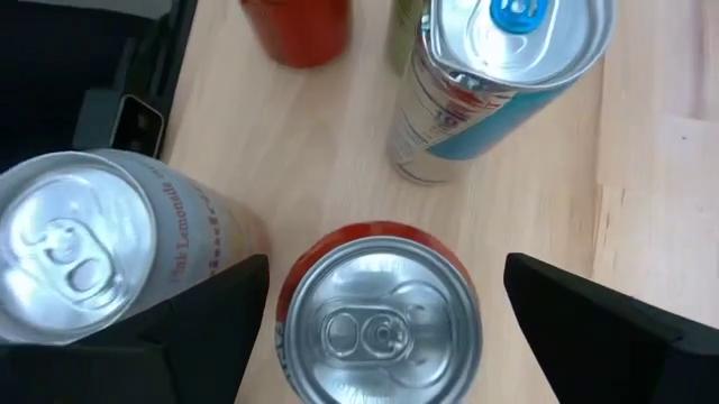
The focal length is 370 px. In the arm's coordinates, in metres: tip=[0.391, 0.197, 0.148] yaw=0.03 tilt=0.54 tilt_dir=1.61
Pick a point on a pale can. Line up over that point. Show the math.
Pale can: pixel (83, 258)
Where the gripper would land: (391, 266)
Gap right in the image ≈ -0.084 m
Gap up in the image ≈ 0.002 m
Image right, in the arm's axes = (cos(yaw), sin(yaw)) = (cos(0.03), sin(0.03)) = (1.000, 0.030)
Image up, in the arm's axes = (-sin(yaw), cos(yaw)) = (-0.030, 1.000)
Move = gap right × image right + gap up × image up = -0.084 × (1.000, 0.030) + 0.002 × (-0.030, 1.000) = (-0.084, -0.001) m
Target = tip + move = (0.391, 0.197) + (-0.084, -0.001) = (0.307, 0.196) m
Length of the move = √((-0.084)² + (-0.001)²) = 0.084 m
Lined up before moving (within 0.02 m)? 0.084 ≥ 0.02, so no
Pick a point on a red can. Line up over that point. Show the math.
Red can: pixel (380, 326)
Where the gripper would land: (391, 266)
Gap right in the image ≈ -0.005 m
Gap up in the image ≈ -0.017 m
Image right, in the arm's axes = (cos(yaw), sin(yaw)) = (cos(0.03), sin(0.03)) = (1.000, 0.030)
Image up, in the arm's axes = (-sin(yaw), cos(yaw)) = (-0.030, 1.000)
Move = gap right × image right + gap up × image up = -0.005 × (1.000, 0.030) + (-0.017) × (-0.030, 1.000) = (-0.004, -0.017) m
Target = tip + move = (0.391, 0.197) + (-0.004, -0.017) = (0.387, 0.180) m
Length of the move = √((-0.004)² + (-0.017)²) = 0.017 m
Lined up before moving (within 0.02 m)? 0.017 < 0.02, so yes
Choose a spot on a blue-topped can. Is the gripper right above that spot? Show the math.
Blue-topped can: pixel (501, 67)
Where the gripper would land: (391, 266)
Gap right in the image ≈ 0.031 m
Gap up in the image ≈ 0.054 m
Image right, in the arm's axes = (cos(yaw), sin(yaw)) = (cos(0.03), sin(0.03)) = (1.000, 0.030)
Image up, in the arm's axes = (-sin(yaw), cos(yaw)) = (-0.030, 1.000)
Move = gap right × image right + gap up × image up = 0.031 × (1.000, 0.030) + 0.054 × (-0.030, 1.000) = (0.029, 0.055) m
Target = tip + move = (0.391, 0.197) + (0.029, 0.055) = (0.420, 0.252) m
Length of the move = √(0.029² + 0.055²) = 0.062 m
Lined up (within 0.02 m)? 0.062 ≥ 0.02, so no
